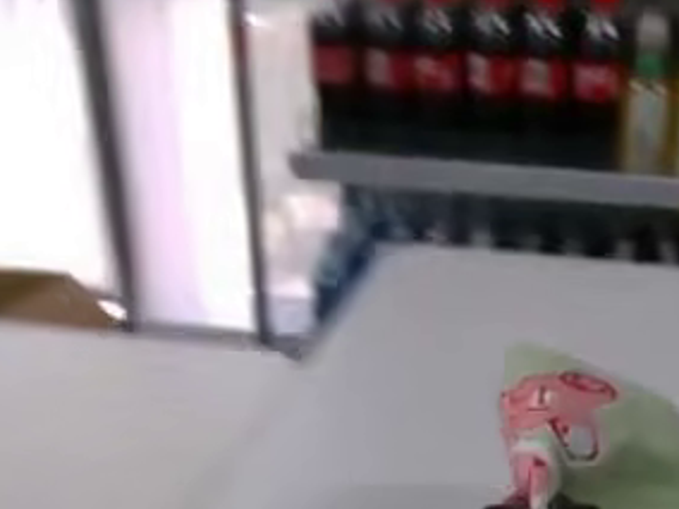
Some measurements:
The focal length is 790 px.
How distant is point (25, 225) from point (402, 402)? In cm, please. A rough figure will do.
Around 200 centimeters
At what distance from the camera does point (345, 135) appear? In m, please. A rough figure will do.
Around 1.16 meters
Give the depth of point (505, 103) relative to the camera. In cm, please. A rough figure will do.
Around 106 centimeters
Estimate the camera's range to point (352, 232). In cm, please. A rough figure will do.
Around 133 centimeters
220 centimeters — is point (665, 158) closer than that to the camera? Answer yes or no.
Yes
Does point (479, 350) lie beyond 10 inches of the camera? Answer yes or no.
Yes
